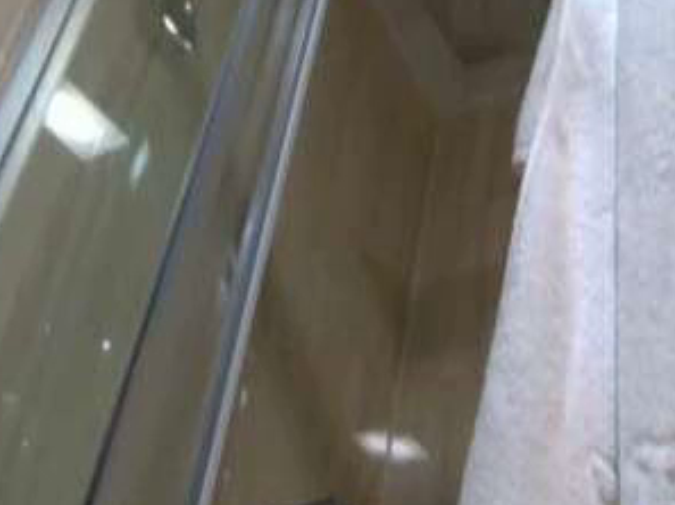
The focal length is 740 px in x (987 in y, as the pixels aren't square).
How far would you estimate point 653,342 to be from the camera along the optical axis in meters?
0.419

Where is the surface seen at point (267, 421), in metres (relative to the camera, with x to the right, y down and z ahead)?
(-0.101, 0.201, 1.197)

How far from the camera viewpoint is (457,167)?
1.576 m

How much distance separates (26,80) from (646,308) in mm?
767

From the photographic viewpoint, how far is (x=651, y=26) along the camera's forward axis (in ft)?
1.723

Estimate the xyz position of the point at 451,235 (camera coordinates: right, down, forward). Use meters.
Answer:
(0.241, -0.025, 1.510)

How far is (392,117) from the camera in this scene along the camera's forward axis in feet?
5.118

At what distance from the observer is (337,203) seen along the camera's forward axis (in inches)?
55.02

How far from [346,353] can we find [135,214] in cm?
46.9

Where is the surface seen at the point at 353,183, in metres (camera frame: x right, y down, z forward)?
(0.040, -0.097, 1.437)

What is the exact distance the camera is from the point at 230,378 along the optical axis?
1.840 feet

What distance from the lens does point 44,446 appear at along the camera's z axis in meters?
0.828

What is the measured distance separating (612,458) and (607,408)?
0.90 inches

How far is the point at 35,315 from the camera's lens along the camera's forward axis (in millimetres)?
887

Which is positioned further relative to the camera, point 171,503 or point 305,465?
point 305,465

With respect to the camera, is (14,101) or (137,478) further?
(14,101)

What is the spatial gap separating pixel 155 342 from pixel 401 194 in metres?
1.007

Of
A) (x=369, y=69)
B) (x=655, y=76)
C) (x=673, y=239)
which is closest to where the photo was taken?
(x=673, y=239)

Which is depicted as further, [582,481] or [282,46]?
[282,46]

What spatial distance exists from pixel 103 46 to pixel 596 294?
773mm

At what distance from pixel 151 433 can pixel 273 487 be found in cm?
65.5

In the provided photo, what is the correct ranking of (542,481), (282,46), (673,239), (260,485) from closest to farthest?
1. (542,481)
2. (673,239)
3. (282,46)
4. (260,485)

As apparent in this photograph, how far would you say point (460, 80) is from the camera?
5.490 feet
